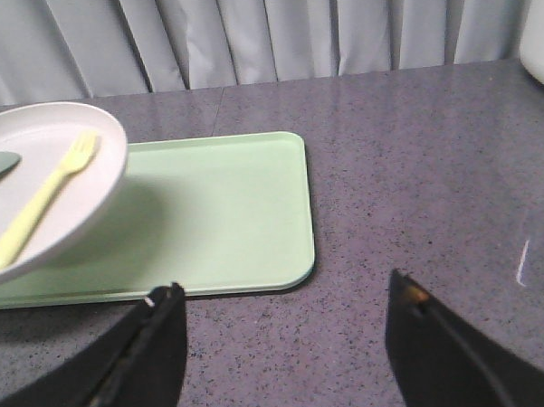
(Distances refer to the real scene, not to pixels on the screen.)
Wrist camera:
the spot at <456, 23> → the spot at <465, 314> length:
51.8 centimetres
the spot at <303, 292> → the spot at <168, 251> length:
14.1 centimetres
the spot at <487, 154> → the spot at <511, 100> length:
14.7 centimetres
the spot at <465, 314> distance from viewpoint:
35.1 centimetres
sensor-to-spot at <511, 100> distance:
61.0 centimetres
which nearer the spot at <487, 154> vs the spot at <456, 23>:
the spot at <487, 154>
